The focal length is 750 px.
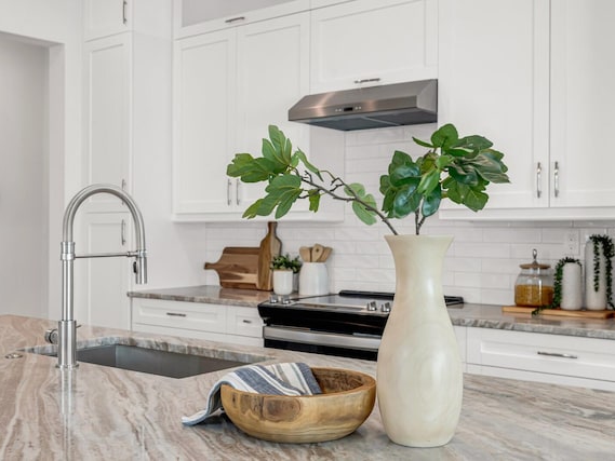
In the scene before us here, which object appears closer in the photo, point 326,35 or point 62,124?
point 326,35

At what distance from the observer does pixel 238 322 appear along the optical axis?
4.09 meters

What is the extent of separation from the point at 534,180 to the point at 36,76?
4.31 metres

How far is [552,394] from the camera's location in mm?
1699

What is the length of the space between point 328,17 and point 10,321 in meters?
2.22

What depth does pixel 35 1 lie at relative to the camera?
453 cm

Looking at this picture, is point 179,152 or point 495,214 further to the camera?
point 179,152

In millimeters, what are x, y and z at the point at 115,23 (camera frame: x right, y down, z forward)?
(-1183, -1276, 4600)

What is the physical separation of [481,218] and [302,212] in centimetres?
110

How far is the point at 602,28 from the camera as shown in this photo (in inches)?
122

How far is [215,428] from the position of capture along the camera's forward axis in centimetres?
142

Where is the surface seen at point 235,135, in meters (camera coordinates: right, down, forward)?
(-0.43, -0.56, 4.43)

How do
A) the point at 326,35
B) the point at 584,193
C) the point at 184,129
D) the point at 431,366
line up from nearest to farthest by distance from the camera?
the point at 431,366, the point at 584,193, the point at 326,35, the point at 184,129

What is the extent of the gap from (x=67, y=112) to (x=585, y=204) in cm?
321

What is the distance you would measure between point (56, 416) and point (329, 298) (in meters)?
2.68

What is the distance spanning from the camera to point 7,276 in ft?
19.0

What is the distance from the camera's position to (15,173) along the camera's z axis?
586 cm

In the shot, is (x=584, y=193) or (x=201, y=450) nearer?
(x=201, y=450)

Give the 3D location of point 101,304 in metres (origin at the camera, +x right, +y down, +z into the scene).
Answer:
(-1.29, 0.47, 4.67)

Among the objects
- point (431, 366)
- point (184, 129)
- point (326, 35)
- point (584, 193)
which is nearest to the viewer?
point (431, 366)

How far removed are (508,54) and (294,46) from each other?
4.19 ft

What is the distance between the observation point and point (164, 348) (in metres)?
2.42

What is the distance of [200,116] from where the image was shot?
4.63 meters
